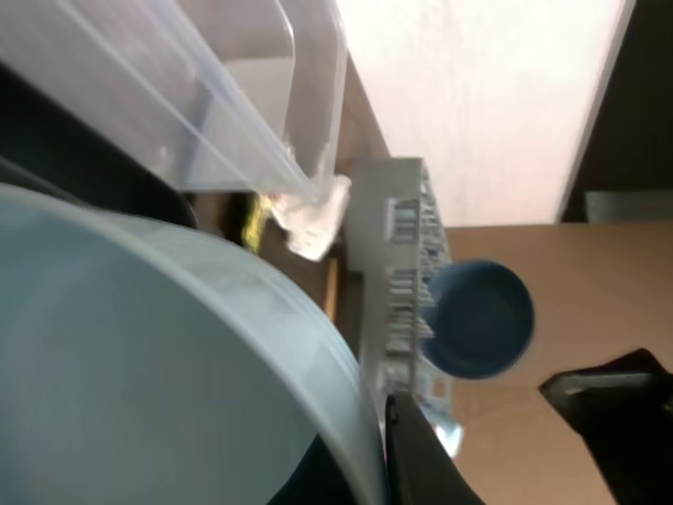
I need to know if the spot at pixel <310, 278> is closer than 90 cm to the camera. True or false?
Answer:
true
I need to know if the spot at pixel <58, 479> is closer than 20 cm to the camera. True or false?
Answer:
true
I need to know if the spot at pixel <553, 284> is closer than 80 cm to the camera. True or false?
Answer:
false
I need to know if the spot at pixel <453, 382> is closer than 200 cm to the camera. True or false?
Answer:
true
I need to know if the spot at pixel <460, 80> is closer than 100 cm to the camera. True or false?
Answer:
true
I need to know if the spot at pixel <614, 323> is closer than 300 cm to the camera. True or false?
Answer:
true
